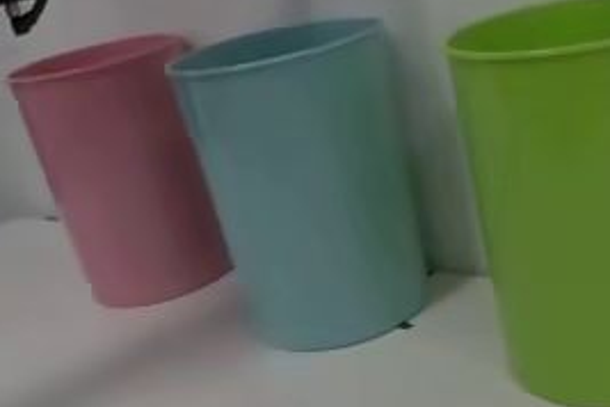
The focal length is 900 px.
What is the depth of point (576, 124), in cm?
43.7
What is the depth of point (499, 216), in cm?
49.4
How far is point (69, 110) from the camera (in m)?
0.71
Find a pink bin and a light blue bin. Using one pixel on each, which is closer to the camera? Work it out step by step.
Pink bin: at (113, 170), depth ≈ 73.5 cm
Light blue bin: at (307, 184), depth ≈ 59.3 cm
Comparison: 59.3 < 73.5
Closer to the camera: light blue bin
